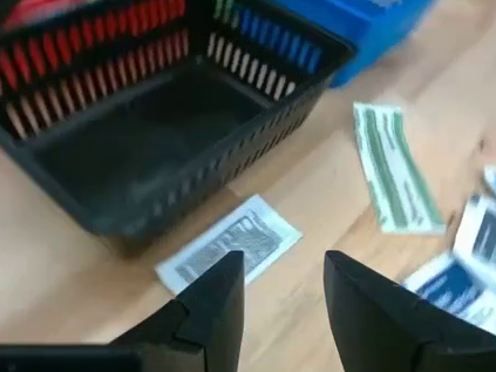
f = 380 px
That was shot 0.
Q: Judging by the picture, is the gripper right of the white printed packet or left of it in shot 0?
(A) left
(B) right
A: A
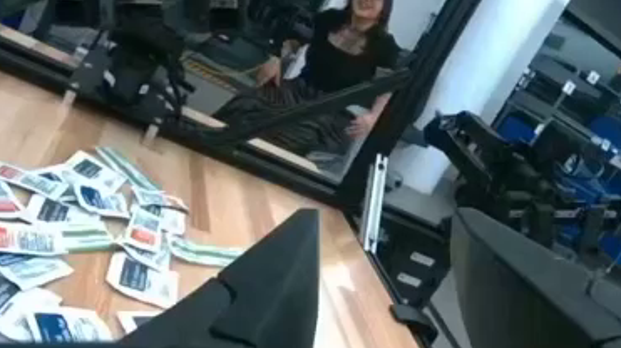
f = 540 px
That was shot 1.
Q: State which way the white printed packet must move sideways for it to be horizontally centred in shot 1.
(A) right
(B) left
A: A
